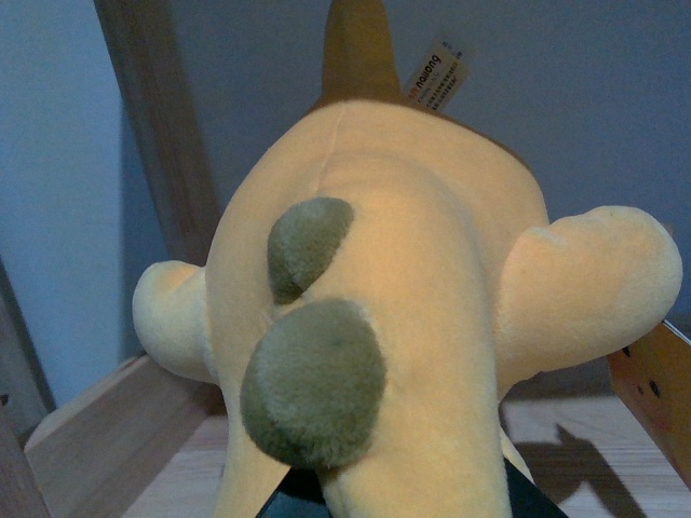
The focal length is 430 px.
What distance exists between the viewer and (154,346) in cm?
14.9

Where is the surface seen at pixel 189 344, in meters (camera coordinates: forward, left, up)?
(0.138, 0.050, -0.026)

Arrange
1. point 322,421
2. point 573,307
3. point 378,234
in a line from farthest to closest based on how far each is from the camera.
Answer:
point 573,307
point 378,234
point 322,421

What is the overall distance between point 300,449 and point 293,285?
0.089 ft

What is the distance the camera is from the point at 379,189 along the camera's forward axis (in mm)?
85

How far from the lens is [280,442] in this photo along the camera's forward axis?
0.053 metres

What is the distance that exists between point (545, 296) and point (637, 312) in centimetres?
2.7

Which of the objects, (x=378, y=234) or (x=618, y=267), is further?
(x=618, y=267)

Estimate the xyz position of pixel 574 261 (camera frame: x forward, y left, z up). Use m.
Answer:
(0.117, -0.063, 0.001)

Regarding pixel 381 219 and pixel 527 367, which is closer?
pixel 381 219

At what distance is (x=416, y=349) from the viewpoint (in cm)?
6.3

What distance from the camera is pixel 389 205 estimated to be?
7.9cm

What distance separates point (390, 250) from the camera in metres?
0.071

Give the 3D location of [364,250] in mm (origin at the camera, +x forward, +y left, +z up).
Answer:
(71, -3, 2)

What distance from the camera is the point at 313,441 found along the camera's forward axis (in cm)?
5.3

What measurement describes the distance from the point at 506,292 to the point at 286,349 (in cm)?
7.8

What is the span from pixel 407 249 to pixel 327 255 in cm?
1.3

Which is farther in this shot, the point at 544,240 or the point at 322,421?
the point at 544,240

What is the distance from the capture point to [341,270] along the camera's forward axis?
0.070 metres

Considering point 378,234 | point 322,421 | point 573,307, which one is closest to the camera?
point 322,421

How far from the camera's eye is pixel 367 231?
0.073 metres

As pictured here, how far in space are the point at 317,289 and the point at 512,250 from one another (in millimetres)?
71
